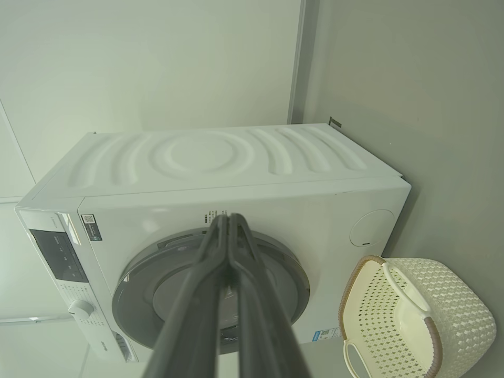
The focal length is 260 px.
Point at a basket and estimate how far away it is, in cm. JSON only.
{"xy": [438, 339], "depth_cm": 35.9}
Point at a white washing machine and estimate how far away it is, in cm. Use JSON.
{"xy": [116, 213], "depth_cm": 47.4}
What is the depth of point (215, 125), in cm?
107.0
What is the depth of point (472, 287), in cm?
44.0
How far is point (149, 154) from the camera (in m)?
0.624
